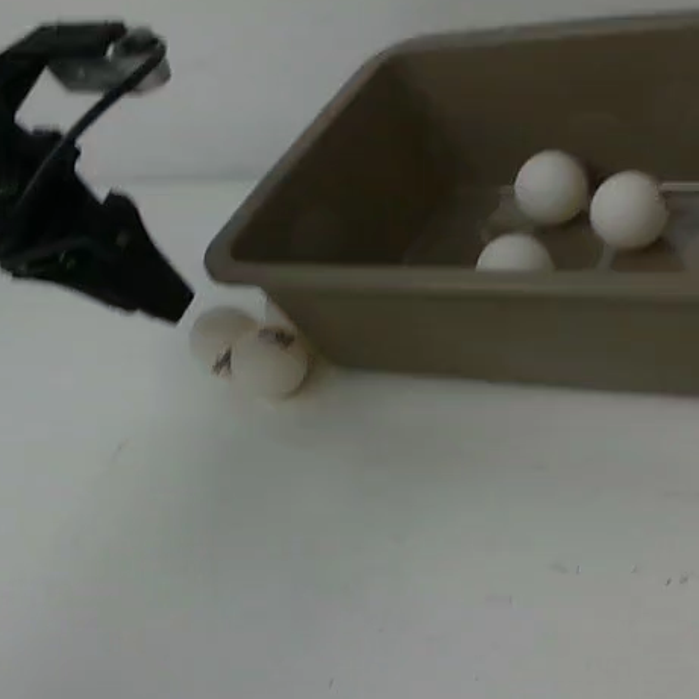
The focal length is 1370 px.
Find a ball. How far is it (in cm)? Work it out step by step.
Location: (630, 210)
Opposite edges: (614, 176), (641, 247)
Size in pixels = sqrt((641 - 614)^2 + (247 - 176)^2) = 76 px
Actual size ≈ 3.8 cm
Distance from the camera = focal length * actual size / size in pixels = 1370 * 3.8 / 76 = 68.5 cm
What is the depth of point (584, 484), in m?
0.611
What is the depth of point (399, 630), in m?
0.584
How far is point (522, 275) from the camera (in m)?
0.591
